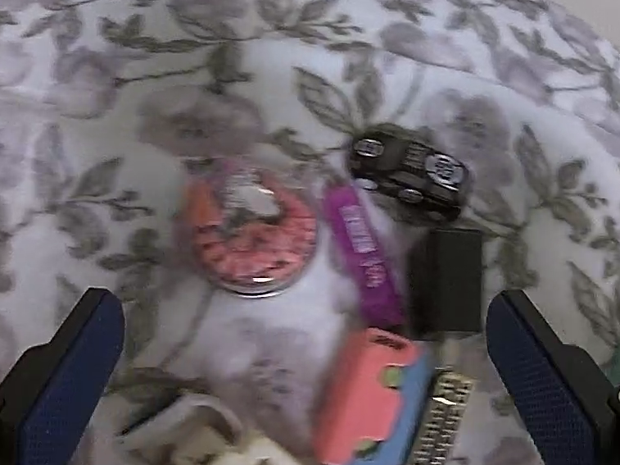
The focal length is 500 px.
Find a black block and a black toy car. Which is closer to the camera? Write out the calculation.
Black block: at (448, 283), depth ≈ 22.5 cm
Black toy car: at (409, 162), depth ≈ 27.0 cm
Compare the depths: 22.5 < 27.0
Closer: black block
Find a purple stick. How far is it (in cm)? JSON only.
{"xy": [364, 247], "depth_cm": 25.9}
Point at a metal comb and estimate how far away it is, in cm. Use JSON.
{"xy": [432, 447], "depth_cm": 20.9}
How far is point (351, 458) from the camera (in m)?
0.200
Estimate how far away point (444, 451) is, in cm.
20.8
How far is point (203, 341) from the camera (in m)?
0.237
